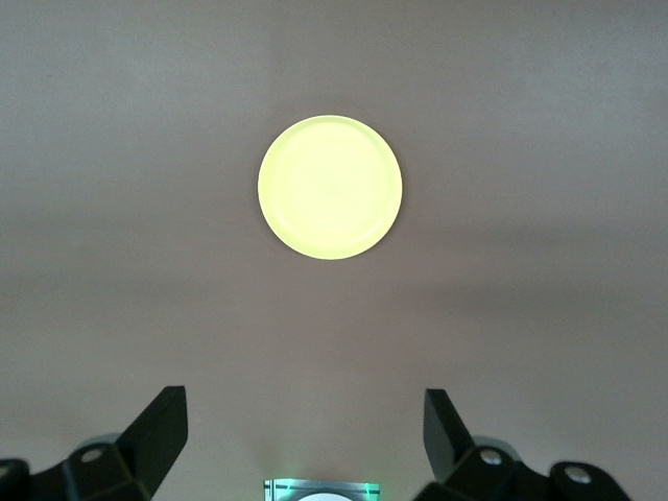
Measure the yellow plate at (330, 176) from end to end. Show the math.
Physical span ≈ 18.5 cm
Edges: (329, 116), (329, 259)
Apparent span = 259 - 116 = 143 px
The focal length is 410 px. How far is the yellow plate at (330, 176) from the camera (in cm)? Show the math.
Depth = focal length * physical span / apparent span = 410 * 18.5 / 143 = 53.0 cm
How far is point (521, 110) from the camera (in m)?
0.50
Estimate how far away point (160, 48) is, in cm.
49.0
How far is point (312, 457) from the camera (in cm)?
66.1
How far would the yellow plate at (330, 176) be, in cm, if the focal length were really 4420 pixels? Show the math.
Depth = focal length * physical span / apparent span = 4420 * 18.5 / 143 = 571.8 cm
